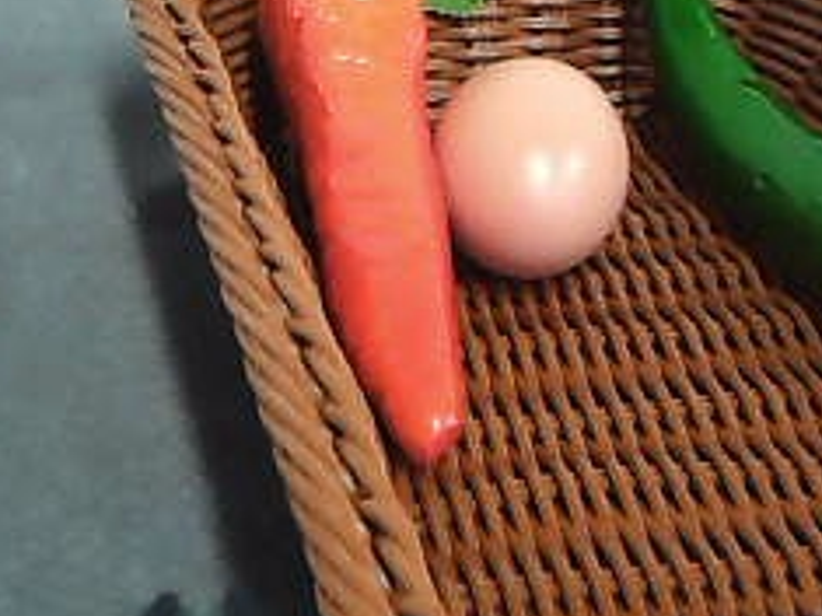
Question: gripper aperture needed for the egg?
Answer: Approx. 41 mm.

